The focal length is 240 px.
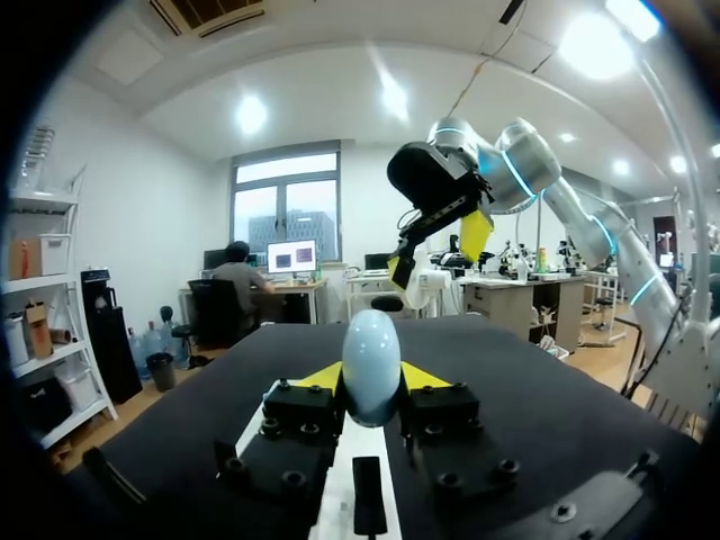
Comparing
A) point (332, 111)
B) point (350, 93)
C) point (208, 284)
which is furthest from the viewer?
point (332, 111)

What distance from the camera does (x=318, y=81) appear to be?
154.3 cm

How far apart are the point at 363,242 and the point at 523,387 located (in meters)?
2.651

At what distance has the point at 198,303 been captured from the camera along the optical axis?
4.709 ft

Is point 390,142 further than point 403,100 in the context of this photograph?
Yes

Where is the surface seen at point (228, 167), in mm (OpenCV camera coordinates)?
(-2111, -1613, 2805)

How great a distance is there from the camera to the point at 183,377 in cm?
134.8

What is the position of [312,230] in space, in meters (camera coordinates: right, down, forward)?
(-0.743, -0.575, 2.920)

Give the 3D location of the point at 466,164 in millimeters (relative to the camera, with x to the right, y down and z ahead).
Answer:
(136, -157, 291)

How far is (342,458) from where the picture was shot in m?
0.172

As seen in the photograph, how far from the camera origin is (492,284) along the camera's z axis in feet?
4.630

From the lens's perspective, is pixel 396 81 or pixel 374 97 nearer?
pixel 396 81

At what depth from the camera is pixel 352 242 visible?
2840 mm

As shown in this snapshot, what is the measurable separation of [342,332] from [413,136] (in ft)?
9.494

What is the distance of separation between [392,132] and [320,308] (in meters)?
2.270

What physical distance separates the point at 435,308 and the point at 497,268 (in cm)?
131.5

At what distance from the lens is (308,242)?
2296 mm

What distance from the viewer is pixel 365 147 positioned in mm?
2772

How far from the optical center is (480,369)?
342mm

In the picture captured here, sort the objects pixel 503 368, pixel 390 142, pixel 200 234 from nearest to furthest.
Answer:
pixel 503 368
pixel 200 234
pixel 390 142

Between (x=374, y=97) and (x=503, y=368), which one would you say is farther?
(x=374, y=97)

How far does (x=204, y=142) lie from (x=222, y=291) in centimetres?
206.3

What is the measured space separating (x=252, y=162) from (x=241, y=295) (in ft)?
7.265
